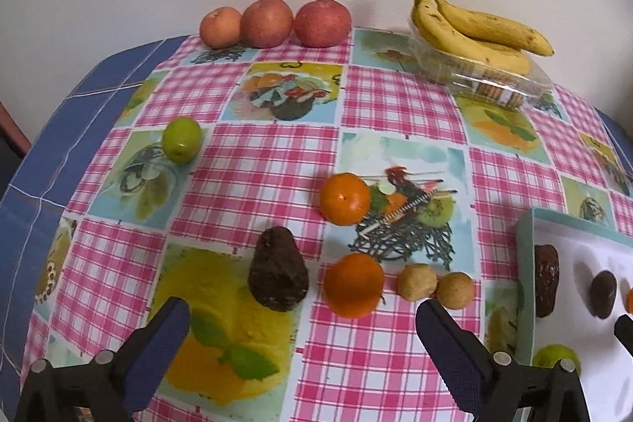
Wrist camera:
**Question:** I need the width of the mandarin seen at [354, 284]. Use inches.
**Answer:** Close to 1.4 in.

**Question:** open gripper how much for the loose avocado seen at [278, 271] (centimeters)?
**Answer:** Just about 3.7 cm.

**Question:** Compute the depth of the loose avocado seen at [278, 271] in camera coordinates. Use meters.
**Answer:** 0.156 m, roughly.

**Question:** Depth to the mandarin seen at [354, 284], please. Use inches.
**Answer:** 5.7 in, roughly.

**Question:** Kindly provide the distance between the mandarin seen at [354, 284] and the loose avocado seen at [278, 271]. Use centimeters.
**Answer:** About 4.4 cm, straight-line.

